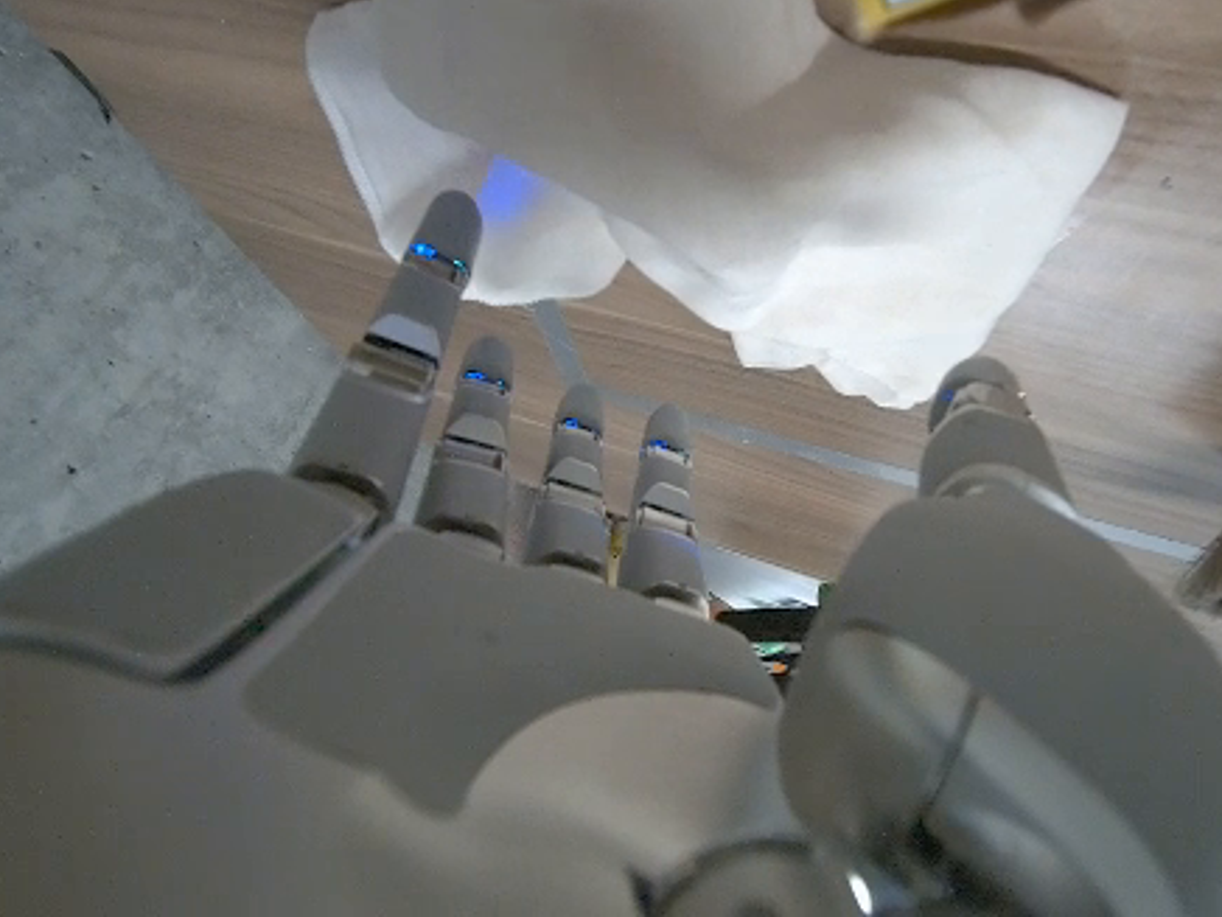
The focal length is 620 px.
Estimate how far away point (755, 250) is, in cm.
16.4
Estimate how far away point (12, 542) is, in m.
0.331
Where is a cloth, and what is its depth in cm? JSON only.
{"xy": [833, 186], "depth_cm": 15.6}
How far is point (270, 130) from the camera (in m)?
0.289
